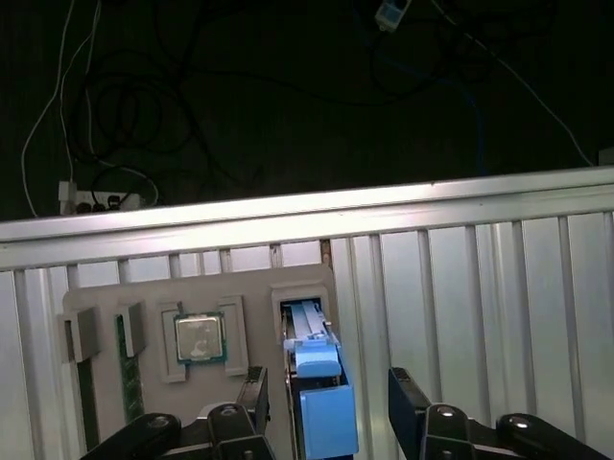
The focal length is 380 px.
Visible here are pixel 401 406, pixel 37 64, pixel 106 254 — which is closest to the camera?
pixel 401 406

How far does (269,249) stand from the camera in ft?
0.984

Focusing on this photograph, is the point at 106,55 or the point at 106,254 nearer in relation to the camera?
the point at 106,254

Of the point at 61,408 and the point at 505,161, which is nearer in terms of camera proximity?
the point at 61,408

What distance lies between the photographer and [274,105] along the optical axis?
1125 mm

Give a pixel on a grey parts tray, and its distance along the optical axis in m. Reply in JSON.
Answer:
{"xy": [250, 288], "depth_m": 0.291}

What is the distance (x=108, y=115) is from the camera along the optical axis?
43.60 inches

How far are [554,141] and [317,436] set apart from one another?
1.352m

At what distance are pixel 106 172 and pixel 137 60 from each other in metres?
0.341

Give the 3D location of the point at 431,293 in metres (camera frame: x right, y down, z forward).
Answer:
(0.101, 0.048, 0.307)

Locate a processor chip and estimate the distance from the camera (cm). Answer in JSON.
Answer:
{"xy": [200, 337], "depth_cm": 27.7}

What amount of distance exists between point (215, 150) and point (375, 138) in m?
0.480

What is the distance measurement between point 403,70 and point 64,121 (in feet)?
3.345

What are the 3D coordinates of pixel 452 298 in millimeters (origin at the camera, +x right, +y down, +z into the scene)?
(118, 52, 308)

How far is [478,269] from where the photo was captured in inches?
12.15

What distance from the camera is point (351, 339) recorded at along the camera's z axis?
304 millimetres

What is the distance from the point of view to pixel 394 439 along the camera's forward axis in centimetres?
30.7

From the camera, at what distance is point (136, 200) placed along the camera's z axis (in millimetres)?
1102

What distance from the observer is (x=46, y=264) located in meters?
0.291

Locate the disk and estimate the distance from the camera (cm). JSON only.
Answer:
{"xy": [326, 417], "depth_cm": 14.3}
